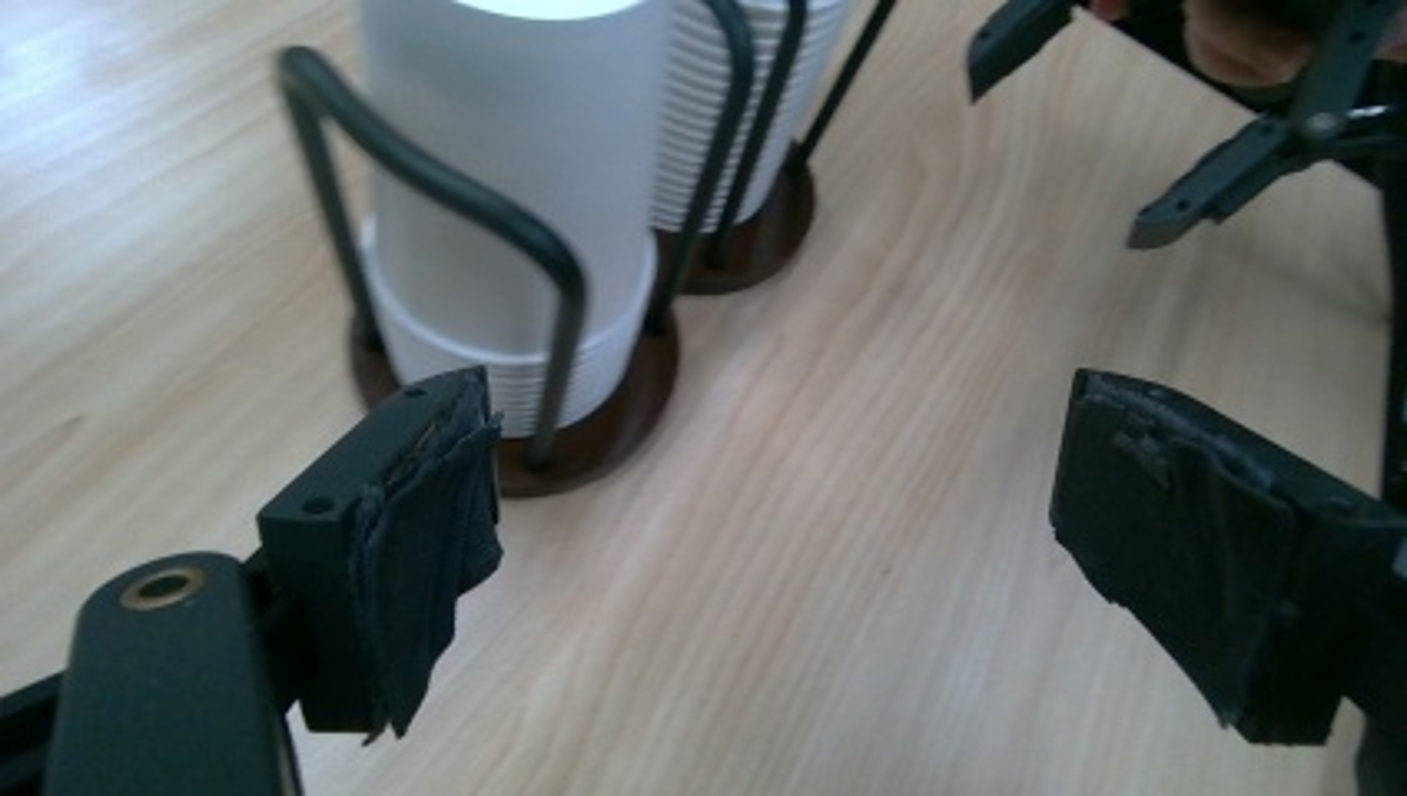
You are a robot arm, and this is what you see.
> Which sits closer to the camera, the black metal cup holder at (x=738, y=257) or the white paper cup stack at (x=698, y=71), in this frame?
white paper cup stack
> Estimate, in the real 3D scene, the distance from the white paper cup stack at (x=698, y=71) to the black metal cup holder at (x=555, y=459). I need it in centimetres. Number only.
12.3
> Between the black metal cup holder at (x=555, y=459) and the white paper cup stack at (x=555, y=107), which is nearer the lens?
white paper cup stack
